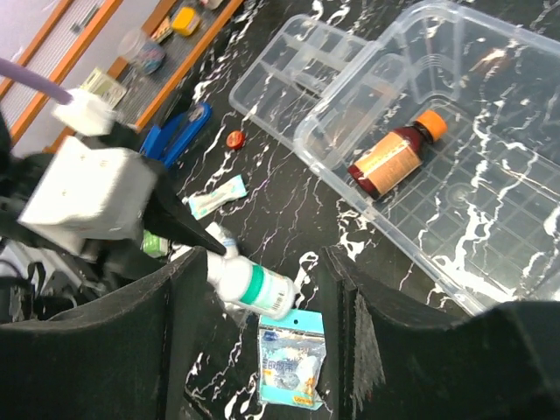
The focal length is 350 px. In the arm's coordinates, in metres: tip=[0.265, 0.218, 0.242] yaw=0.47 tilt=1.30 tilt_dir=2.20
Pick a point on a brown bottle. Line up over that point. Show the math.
Brown bottle: pixel (395, 157)
Spot straight below the gripper: (378, 305)
Error right in the picture ~ 0.042 m
Error up in the picture ~ 0.130 m
Picture right, in the arm's axes = (cos(yaw), sin(yaw)) = (cos(0.47), sin(0.47)) = (0.892, 0.453)
Picture up, in the arm's axes = (-sin(yaw), cos(yaw)) = (-0.453, 0.892)
Move = error right * picture right + error up * picture up = 0.042 * (0.892, 0.453) + 0.130 * (-0.453, 0.892) = (-0.021, 0.135) m
Goal = tip + move = (0.265, 0.218) + (-0.021, 0.135) = (0.244, 0.353) m
Length of the move = sqrt((-0.021)**2 + 0.135**2) = 0.137 m
Lined up to begin with (within 0.02 m)? 0.137 >= 0.02, so no
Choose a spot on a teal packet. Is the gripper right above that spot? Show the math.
Teal packet: pixel (292, 350)
Spot straight below the gripper: (378, 305)
Error right in the picture ~ -0.087 m
Error up in the picture ~ -0.040 m
Picture right, in the arm's axes = (cos(yaw), sin(yaw)) = (cos(0.47), sin(0.47)) = (0.892, 0.453)
Picture up, in the arm's axes = (-sin(yaw), cos(yaw)) = (-0.453, 0.892)
Move = error right * picture right + error up * picture up = -0.087 * (0.892, 0.453) + (-0.040) * (-0.453, 0.892) = (-0.059, -0.075) m
Goal = tip + move = (0.265, 0.218) + (-0.059, -0.075) = (0.206, 0.143) m
Length of the move = sqrt((-0.059)**2 + (-0.075)**2) = 0.095 m
Lined up (within 0.02 m)? 0.095 >= 0.02, so no
